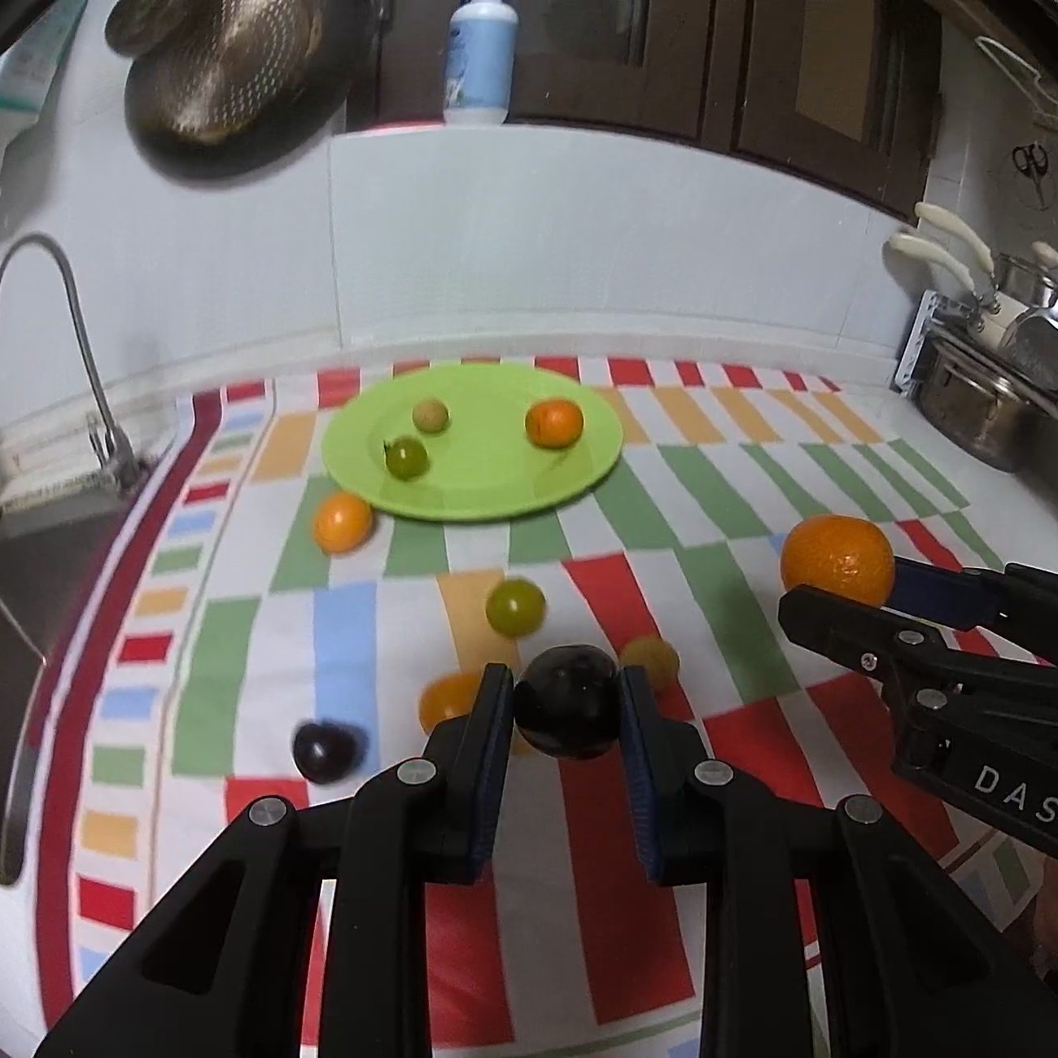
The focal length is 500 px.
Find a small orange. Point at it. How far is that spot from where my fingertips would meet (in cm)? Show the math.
Where the fingertips would meet: at (563, 682), depth ≈ 13.1 cm
Small orange: at (554, 421), depth ≈ 33.6 cm
Forward = object depth − fingertip depth = 33.6 − 13.1 = 20.5 cm
Right of the fingertips ≈ -0.6 cm
Down from the fingertips ≈ -12.5 cm
Straight-line distance = √(forward² + right² + down²) = √(20.5² + (-0.6)² + (-12.5)²) = 24.0 cm
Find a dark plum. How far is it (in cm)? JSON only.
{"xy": [568, 713], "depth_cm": 10.8}
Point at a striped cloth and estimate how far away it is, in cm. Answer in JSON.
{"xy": [733, 505], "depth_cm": 33.2}
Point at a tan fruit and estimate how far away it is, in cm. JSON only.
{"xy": [430, 416], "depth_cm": 34.9}
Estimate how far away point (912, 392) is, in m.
0.57
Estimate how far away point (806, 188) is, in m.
0.39
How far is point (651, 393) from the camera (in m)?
0.46
